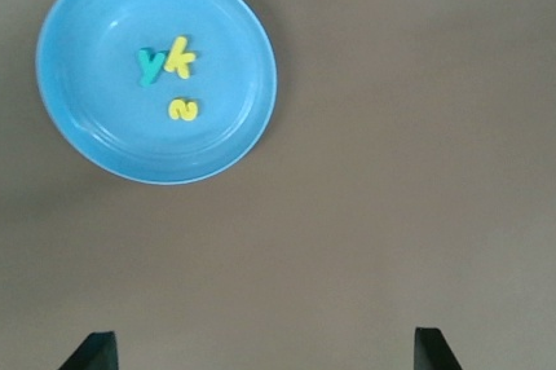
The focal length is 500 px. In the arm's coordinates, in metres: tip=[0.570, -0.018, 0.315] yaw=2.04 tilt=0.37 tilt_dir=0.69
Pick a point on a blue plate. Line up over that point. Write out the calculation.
Blue plate: at (131, 8)
Going straight down, the gripper lands at: (256, 68)
Error right in the picture ≈ -0.101 m
Error up in the picture ≈ 0.056 m
Picture right, in the arm's axes = (cos(yaw), sin(yaw)) = (cos(2.04), sin(2.04)) = (-0.452, 0.892)
Picture up, in the arm's axes = (-sin(yaw), cos(yaw)) = (-0.892, -0.452)
Move = error right × picture right + error up × picture up = -0.101 × (-0.452, 0.892) + 0.056 × (-0.892, -0.452) = (-0.004, -0.115) m
New position = tip + move = (0.570, -0.018) + (-0.004, -0.115) = (0.566, -0.133) m
Length of the move = √((-0.004)² + (-0.115)²) = 0.115 m
Lined up before moving (within 0.02 m)? 0.115 ≥ 0.02, so no
